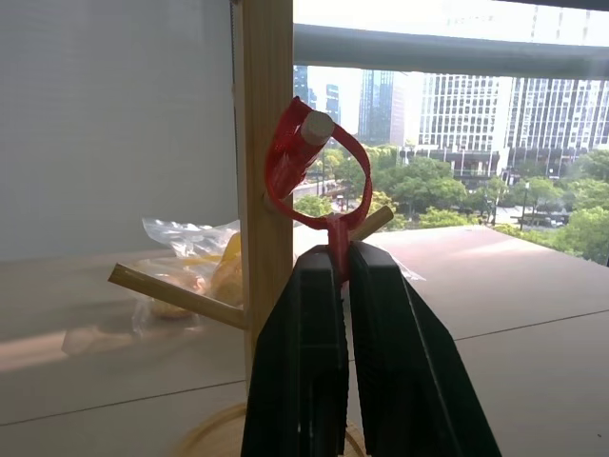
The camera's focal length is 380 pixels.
Prompt: Of the spot at pixel (550, 21) and the spot at pixel (17, 424), which has the smaller depth?
Response: The spot at pixel (17, 424).

Prompt: which is nearer, the spot at pixel (327, 272) or the spot at pixel (587, 307)
Response: The spot at pixel (327, 272).

Prompt: What is the distance between the camera and the spot at pixel (187, 130)? No need to be exact. Spell it out.
Response: Seventy-nine centimetres.

